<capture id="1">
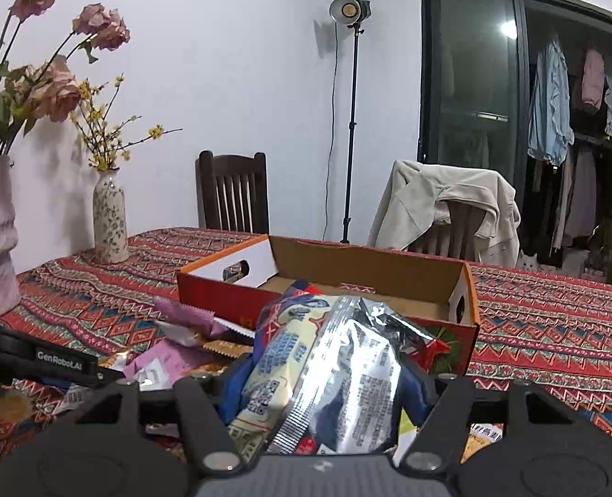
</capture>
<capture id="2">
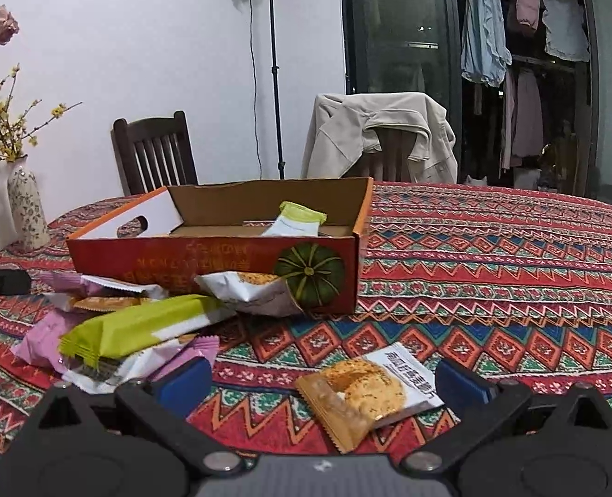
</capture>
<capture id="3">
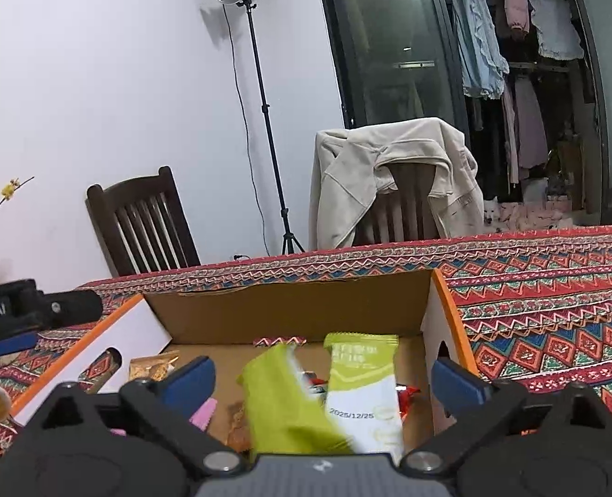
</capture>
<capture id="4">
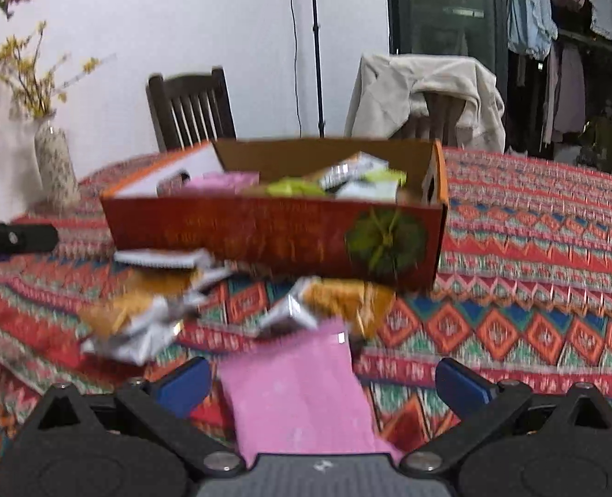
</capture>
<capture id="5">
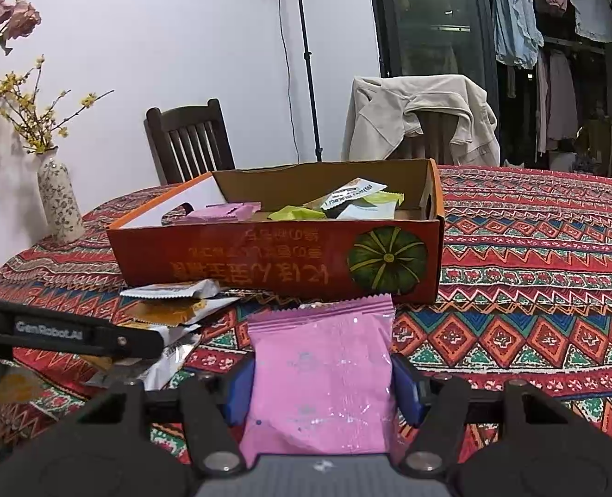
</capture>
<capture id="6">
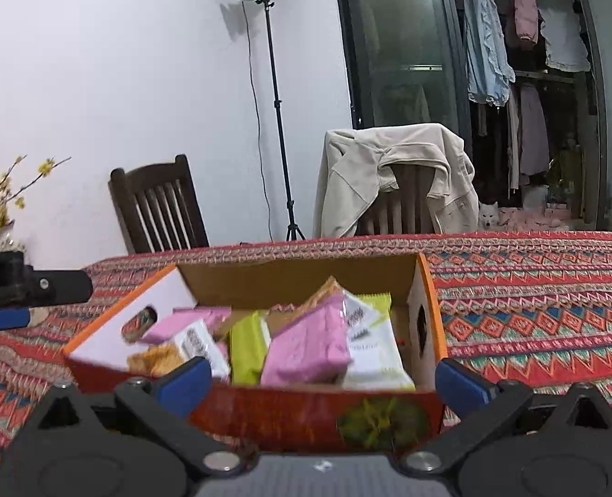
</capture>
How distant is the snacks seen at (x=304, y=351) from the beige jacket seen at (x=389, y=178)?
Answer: 102 cm
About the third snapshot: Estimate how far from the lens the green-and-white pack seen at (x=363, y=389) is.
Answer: 19 cm
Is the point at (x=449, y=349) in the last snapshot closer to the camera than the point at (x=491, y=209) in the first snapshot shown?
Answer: Yes
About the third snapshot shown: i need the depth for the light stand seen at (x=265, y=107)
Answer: 166 cm
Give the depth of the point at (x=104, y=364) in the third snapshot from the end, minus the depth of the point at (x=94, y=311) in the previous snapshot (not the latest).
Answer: -11 cm
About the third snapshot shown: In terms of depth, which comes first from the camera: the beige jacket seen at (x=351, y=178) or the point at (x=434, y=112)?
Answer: The beige jacket seen at (x=351, y=178)
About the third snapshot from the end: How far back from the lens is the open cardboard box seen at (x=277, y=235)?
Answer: 26 cm
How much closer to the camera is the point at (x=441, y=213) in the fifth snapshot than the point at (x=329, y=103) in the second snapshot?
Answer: 98 cm
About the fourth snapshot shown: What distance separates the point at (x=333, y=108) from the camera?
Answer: 183 cm
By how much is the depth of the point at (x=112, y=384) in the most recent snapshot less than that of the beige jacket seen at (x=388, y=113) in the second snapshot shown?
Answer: 93 cm
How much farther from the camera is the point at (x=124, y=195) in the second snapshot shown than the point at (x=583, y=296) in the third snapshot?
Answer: 70 cm
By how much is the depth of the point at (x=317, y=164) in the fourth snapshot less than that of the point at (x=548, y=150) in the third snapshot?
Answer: 233 cm
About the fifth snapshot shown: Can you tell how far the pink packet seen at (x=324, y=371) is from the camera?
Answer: 13 cm
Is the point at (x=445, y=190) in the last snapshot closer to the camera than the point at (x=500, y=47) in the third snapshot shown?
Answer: Yes
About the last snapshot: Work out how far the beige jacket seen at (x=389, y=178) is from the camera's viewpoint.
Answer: 116 cm
